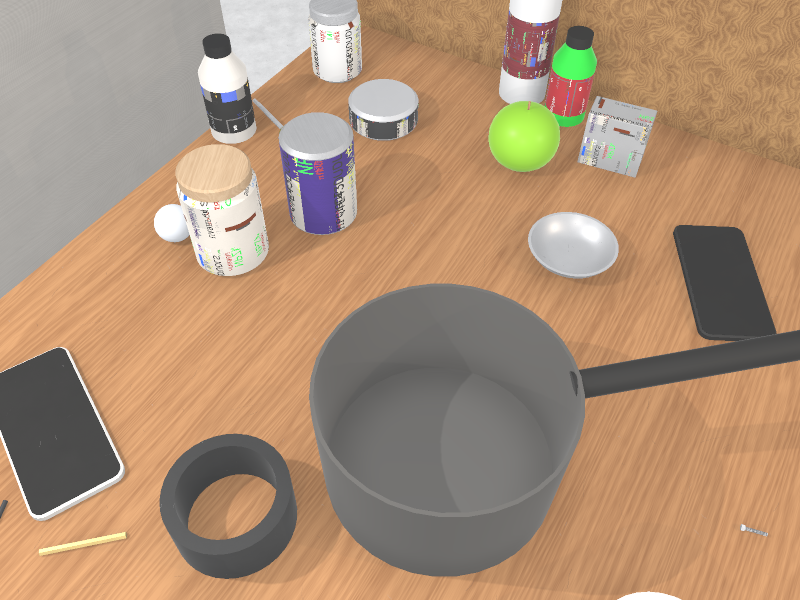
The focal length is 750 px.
The camera is separated from the spot at 299,4 by 110 inches.
The camera is separated from the pot at 468,420 by 26 inches.
The camera is separated from the bottle at 226,91 by 33 inches.
The camera is separated from the jar at 335,39 by 37 inches.
The camera is separated from the spot at 95,347 by 28 inches.
The camera is separated from the spot at 525,116 by 32 inches.
